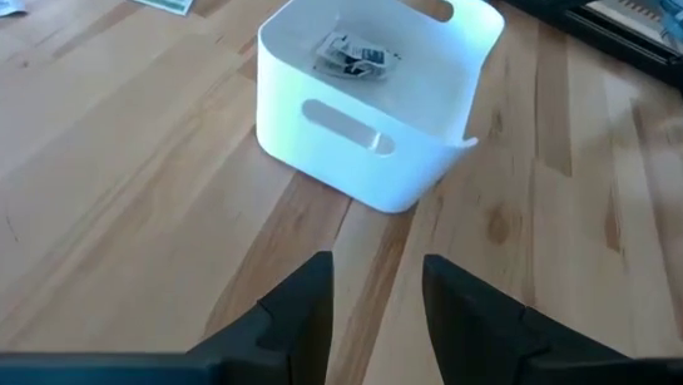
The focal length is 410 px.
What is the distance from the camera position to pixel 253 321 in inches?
2.60

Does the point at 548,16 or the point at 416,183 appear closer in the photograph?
the point at 416,183

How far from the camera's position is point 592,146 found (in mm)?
411

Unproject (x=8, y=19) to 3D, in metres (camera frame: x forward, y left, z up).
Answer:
(0.289, 0.233, 0.121)

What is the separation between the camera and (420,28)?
0.37m

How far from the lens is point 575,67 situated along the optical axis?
0.51 meters

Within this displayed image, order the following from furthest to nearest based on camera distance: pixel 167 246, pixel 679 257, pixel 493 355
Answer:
pixel 679 257
pixel 167 246
pixel 493 355

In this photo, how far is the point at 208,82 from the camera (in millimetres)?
309

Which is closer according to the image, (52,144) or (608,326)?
(52,144)

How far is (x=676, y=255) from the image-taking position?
1.140 feet

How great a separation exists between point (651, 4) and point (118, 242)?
0.77 m

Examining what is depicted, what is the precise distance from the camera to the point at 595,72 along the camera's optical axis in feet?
1.69

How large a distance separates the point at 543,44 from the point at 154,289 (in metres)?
0.53

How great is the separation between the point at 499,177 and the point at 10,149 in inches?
13.32

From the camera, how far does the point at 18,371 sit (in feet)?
0.11

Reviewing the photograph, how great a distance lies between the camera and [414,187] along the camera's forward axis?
254 mm

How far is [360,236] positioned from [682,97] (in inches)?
22.20

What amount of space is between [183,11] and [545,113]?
1.189 feet

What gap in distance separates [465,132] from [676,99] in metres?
0.39

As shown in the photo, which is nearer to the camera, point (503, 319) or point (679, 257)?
point (503, 319)

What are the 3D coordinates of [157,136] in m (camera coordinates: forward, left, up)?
(0.267, 0.120, 0.037)

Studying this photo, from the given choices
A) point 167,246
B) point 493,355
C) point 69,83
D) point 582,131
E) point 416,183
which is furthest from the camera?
point 582,131

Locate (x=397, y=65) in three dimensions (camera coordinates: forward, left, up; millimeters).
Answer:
(379, -52, 117)
